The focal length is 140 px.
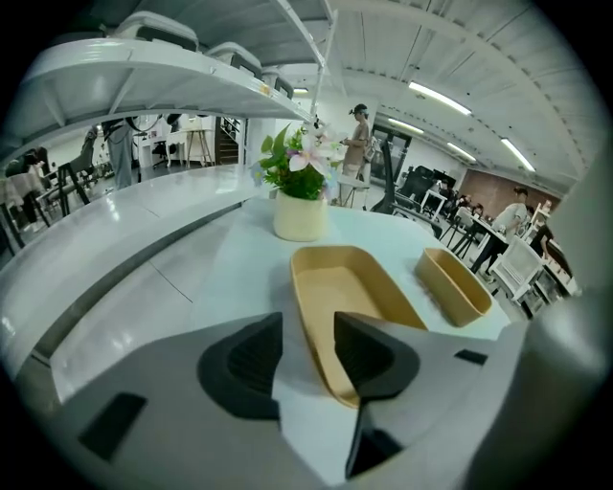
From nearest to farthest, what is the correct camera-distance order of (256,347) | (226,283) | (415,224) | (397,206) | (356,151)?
1. (256,347)
2. (226,283)
3. (415,224)
4. (397,206)
5. (356,151)

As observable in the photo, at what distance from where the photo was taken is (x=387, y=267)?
0.788ft

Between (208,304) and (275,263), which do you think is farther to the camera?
(275,263)

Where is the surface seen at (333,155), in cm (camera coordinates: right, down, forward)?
(4.0, -13.1, 19.3)

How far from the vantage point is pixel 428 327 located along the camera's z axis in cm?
14.7

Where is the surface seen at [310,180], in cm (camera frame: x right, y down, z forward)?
(0.6, -9.5, 20.7)

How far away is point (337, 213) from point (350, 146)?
200.4 cm

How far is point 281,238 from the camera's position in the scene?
0.252 metres

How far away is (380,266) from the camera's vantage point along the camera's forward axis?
15.9 cm

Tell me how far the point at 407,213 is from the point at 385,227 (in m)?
0.454

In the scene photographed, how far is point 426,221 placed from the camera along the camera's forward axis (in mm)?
656

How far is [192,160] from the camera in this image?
90.53 inches

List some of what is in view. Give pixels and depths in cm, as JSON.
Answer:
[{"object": "tan container", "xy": [350, 286], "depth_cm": 15.8}]

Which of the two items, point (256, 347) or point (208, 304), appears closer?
point (256, 347)

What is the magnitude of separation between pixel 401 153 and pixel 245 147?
6.043 m

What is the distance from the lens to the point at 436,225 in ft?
2.110

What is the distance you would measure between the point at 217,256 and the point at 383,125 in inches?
262.39

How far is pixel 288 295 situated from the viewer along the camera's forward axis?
16.5cm
